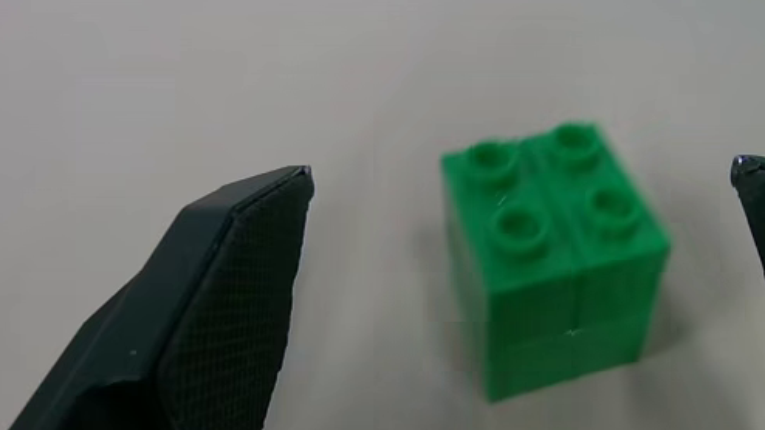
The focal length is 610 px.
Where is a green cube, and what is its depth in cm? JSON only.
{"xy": [555, 252], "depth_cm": 10.1}
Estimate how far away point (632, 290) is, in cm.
10.6
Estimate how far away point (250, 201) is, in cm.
7.9
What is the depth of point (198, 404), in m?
0.061
